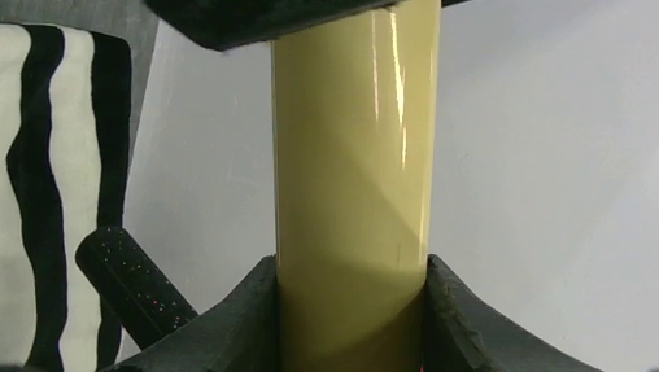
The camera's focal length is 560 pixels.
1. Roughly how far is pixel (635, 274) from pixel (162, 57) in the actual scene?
0.629 metres.
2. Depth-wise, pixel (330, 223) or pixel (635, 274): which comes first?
Pixel (330, 223).
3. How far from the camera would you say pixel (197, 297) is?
0.679 metres.
